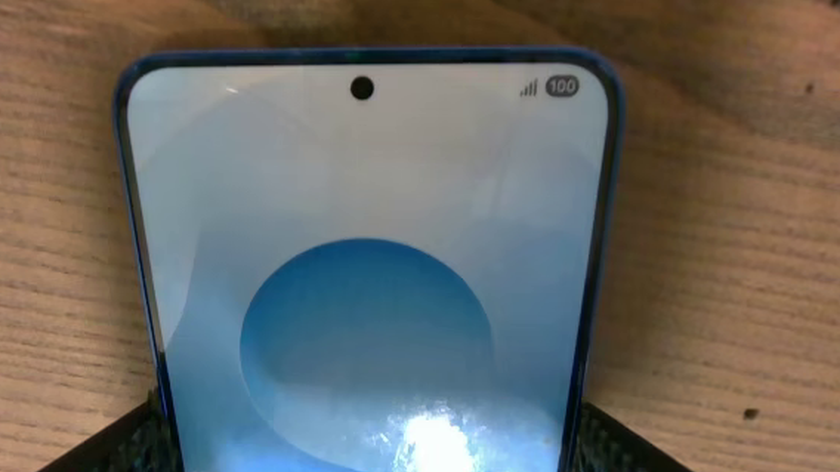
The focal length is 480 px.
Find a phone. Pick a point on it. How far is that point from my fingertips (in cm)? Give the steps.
Where the fingertips would meet: at (367, 431), depth ≈ 9.5 cm
Phone: at (370, 185), depth ≈ 7.5 cm
Forward = object depth - fingertip depth = 7.5 - 9.5 = -2.0 cm
Right of the fingertips ≈ 0.1 cm
Down from the fingertips ≈ -4.5 cm
Straight-line distance = √(forward² + right² + down²) = √((-2.0)² + 0.1² + (-4.5)²) = 4.9 cm
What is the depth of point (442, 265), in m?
0.08
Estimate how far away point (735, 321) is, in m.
0.09
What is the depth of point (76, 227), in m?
0.09
